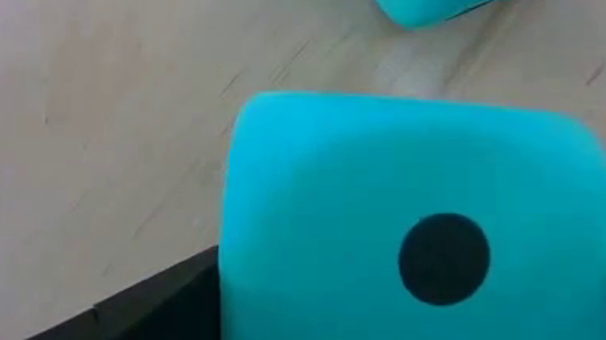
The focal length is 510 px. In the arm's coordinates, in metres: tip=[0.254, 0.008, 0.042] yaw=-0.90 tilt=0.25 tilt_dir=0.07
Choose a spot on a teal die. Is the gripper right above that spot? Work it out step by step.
Teal die: at (416, 264)
Where the gripper would land: (420, 263)
Error right in the picture ≈ -0.005 m
Error up in the picture ≈ 0.005 m
Picture right, in the arm's axes = (cos(yaw), sin(yaw)) = (cos(-0.90), sin(-0.90)) = (0.622, -0.783)
Picture up, in the arm's axes = (-sin(yaw), cos(yaw)) = (0.783, 0.622)
Move = error right · picture right + error up · picture up = -0.005 · (0.622, -0.783) + 0.005 · (0.783, 0.622) = (0.001, 0.007) m
Target = tip + move = (0.254, 0.008) + (0.001, 0.007) = (0.255, 0.015) m
Distance to move = √(0.001² + 0.007²) = 0.007 m
Lined up (within 0.02 m)? 0.007 < 0.02, so yes
